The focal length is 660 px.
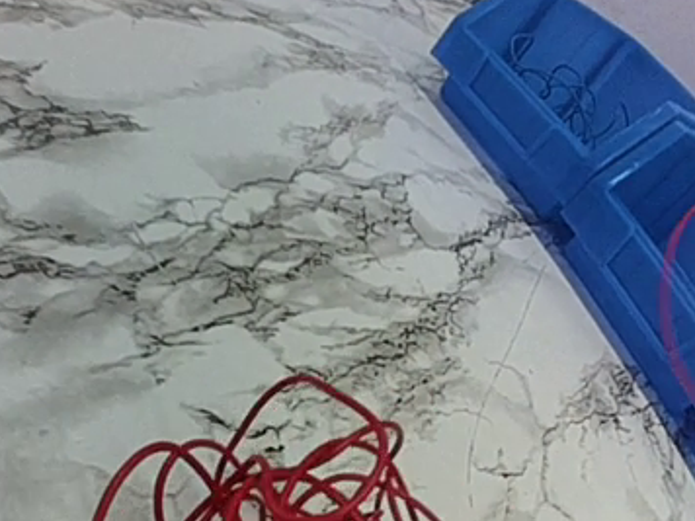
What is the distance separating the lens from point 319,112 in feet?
1.170

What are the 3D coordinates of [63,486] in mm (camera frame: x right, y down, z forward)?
(-73, 57, 151)

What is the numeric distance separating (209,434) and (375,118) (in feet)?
0.824

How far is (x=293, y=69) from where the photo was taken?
37.9 cm

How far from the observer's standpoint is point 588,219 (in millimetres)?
378

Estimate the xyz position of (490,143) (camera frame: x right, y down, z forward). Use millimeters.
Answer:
(97, -80, 437)

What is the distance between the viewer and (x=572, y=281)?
0.393m

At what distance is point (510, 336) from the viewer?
0.312 metres

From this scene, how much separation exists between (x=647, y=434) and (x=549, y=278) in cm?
10.7

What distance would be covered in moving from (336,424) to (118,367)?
0.075 m

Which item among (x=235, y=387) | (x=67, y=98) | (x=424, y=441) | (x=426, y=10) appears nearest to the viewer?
(x=235, y=387)

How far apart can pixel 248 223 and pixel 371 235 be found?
2.58 inches

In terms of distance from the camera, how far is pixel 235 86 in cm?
33.0

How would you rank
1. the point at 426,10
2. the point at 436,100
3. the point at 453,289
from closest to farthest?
the point at 453,289 → the point at 436,100 → the point at 426,10

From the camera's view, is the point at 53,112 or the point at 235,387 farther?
the point at 53,112

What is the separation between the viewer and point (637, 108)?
55.8cm

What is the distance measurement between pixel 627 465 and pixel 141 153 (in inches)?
10.57

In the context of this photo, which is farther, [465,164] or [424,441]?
[465,164]

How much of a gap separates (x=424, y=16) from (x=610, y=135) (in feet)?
0.686

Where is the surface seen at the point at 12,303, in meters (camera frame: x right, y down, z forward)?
(-0.099, 0.011, 0.179)

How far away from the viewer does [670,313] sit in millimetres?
342

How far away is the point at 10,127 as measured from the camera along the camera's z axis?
0.737 feet

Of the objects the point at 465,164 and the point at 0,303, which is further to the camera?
the point at 465,164
